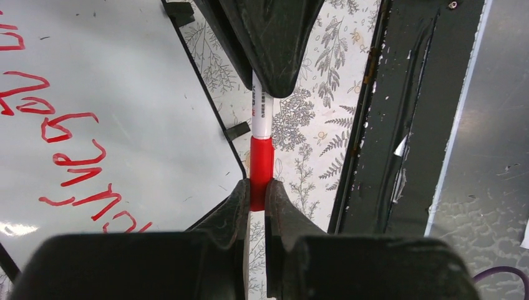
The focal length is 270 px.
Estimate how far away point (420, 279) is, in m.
0.030
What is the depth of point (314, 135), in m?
0.348
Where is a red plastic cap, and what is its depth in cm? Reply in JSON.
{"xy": [261, 147], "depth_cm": 13.4}
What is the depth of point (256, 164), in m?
0.138
